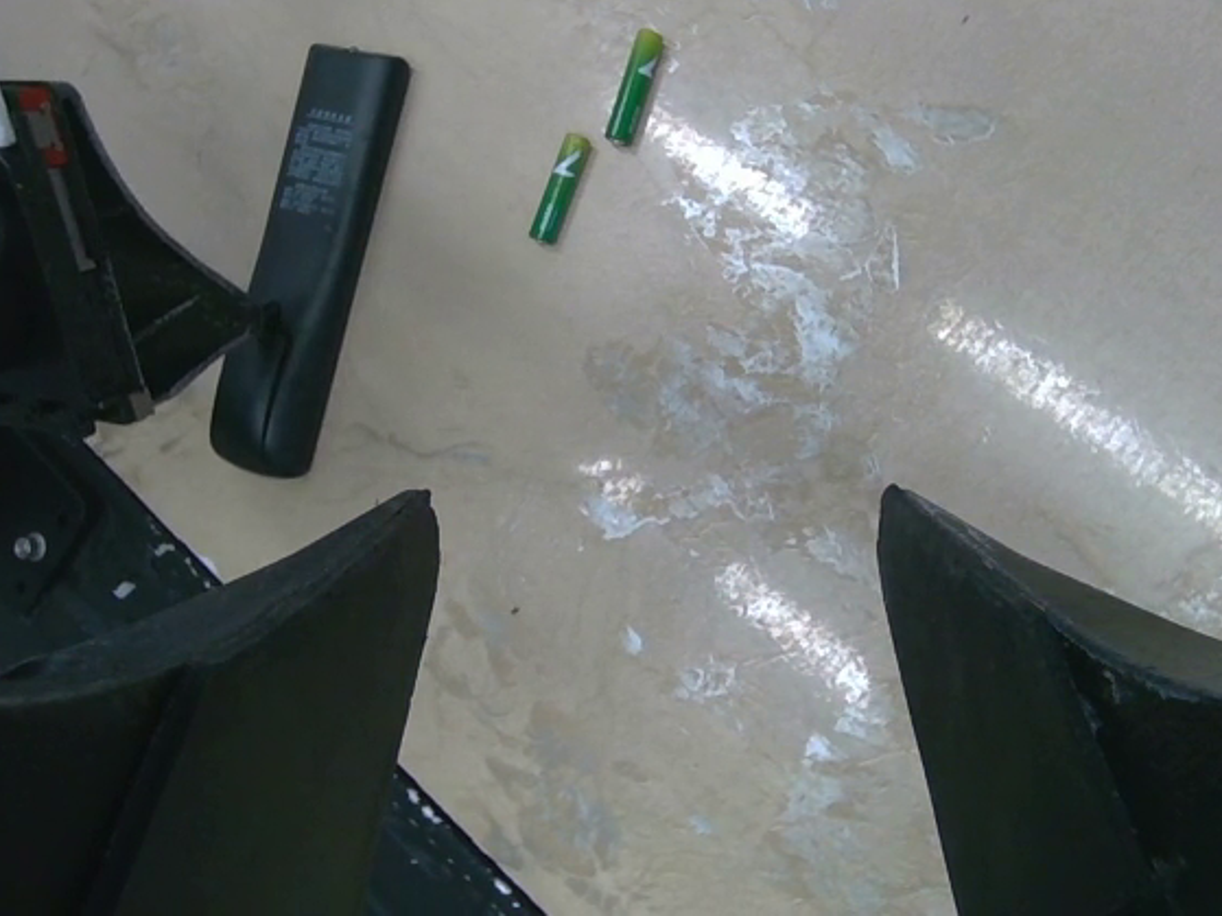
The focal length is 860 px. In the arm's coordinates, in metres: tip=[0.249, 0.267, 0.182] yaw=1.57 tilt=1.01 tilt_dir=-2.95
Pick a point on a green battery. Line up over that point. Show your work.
Green battery: pixel (648, 51)
Where the gripper would land: (796, 499)
Offset right in the picture ≈ -0.051 m
Offset up in the picture ≈ 0.170 m
Picture right, in the arm's axes = (cos(yaw), sin(yaw)) = (cos(1.57), sin(1.57)) = (0.001, 1.000)
Picture up, in the arm's axes = (-sin(yaw), cos(yaw)) = (-1.000, 0.001)
Move = offset right × picture right + offset up × picture up = -0.051 × (0.001, 1.000) + 0.170 × (-1.000, 0.001) = (-0.170, -0.051) m
Goal = tip + move = (0.249, 0.267) + (-0.170, -0.051) = (0.079, 0.216) m
Distance to move = √((-0.170)² + (-0.051)²) = 0.177 m
Lined up before the move (within 0.02 m)? 0.177 ≥ 0.02, so no
